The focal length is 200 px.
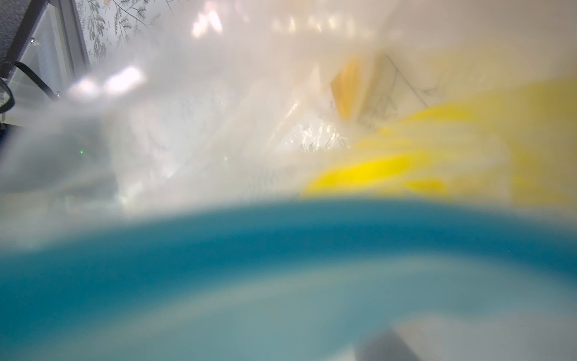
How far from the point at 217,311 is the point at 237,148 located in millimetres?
115

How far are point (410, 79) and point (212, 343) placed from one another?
0.141 m

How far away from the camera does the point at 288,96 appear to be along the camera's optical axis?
0.462ft

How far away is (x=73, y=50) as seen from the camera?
28.3 cm

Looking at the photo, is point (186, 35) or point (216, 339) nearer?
point (216, 339)

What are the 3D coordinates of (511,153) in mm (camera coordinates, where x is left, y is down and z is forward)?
(-101, -12, 92)

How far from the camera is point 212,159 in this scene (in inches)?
6.60

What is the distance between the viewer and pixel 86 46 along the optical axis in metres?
0.268

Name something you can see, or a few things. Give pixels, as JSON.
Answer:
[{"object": "blurred blue zip strip", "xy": [280, 250]}]

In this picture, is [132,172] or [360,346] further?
[132,172]

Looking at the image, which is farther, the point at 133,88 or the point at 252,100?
the point at 133,88

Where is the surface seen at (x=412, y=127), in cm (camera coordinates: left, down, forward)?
(-6.5, -2.7, 10.9)

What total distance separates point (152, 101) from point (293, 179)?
17.4cm

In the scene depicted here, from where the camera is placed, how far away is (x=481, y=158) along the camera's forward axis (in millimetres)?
96

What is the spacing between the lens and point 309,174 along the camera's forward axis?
0.132 m

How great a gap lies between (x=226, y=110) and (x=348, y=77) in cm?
9.6

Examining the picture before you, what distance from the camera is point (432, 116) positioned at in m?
0.105

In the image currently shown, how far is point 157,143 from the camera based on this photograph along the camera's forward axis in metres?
0.199
